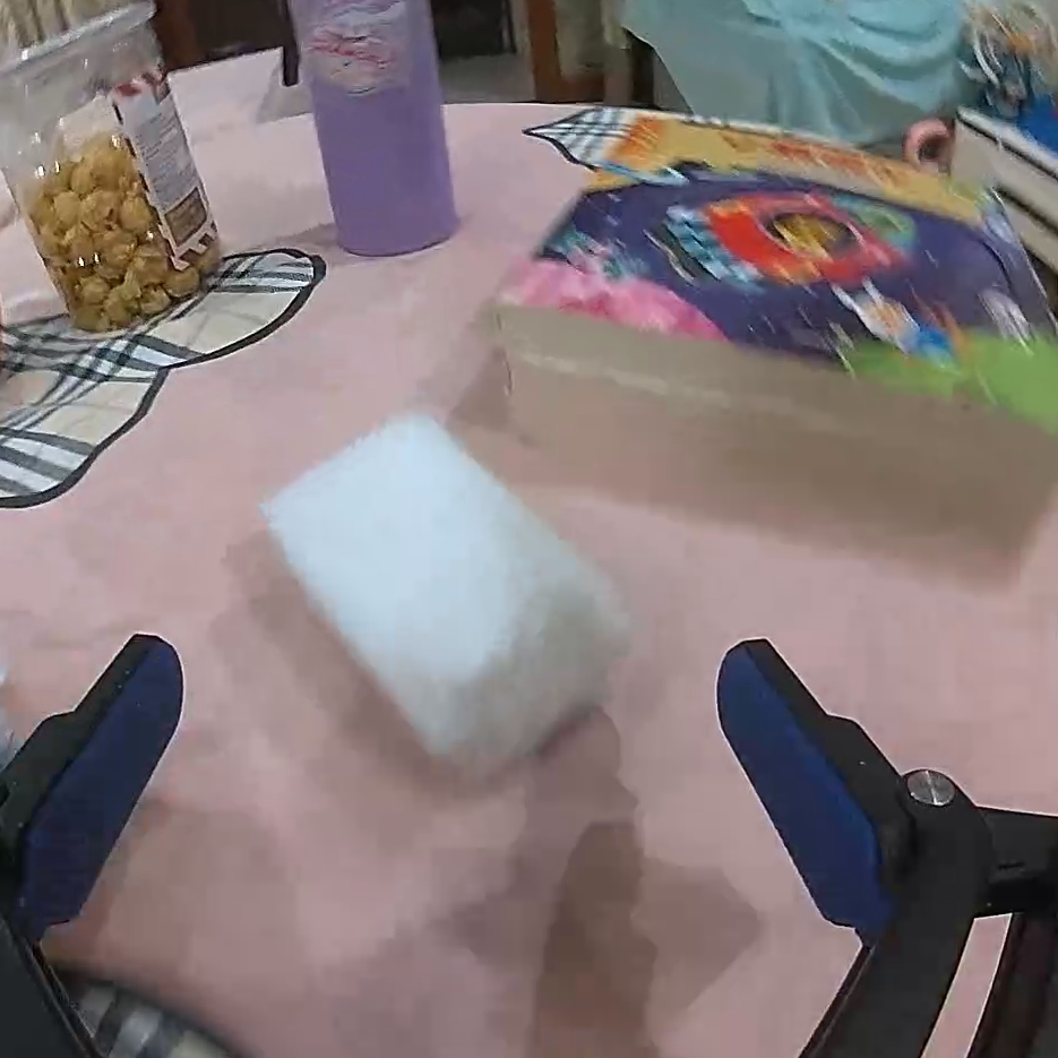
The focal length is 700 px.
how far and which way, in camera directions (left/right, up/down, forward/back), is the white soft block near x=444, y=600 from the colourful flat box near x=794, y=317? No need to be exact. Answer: left: 4 inches, down: 3 inches and back: 2 inches
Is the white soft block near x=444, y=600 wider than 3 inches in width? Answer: nope
